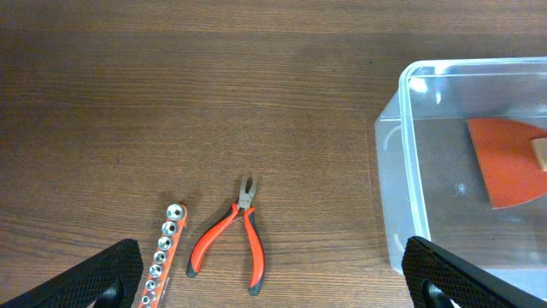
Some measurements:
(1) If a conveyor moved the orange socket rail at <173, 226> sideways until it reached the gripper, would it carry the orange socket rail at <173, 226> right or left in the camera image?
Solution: right
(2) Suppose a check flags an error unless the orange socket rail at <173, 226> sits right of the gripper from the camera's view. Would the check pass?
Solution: no
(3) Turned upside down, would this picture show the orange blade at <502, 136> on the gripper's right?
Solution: no
